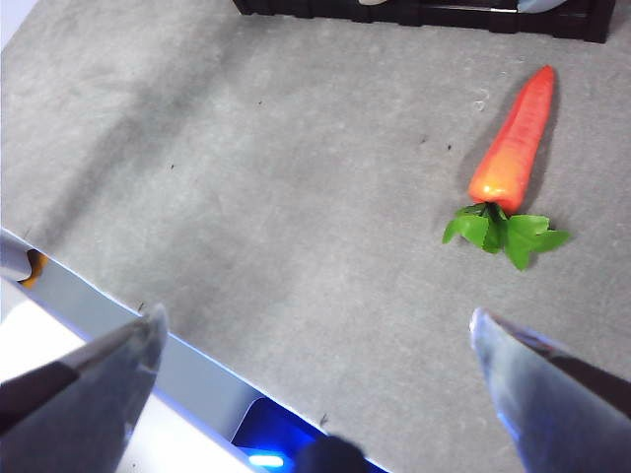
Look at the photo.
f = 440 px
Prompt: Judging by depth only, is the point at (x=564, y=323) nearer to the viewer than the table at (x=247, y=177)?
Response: yes

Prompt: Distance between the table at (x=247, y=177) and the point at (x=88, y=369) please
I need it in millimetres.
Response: 373

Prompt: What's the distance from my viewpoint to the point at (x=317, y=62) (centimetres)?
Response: 48

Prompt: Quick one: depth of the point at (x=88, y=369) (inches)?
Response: 4

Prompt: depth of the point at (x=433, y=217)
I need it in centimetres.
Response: 37

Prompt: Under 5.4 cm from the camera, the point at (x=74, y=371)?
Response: no

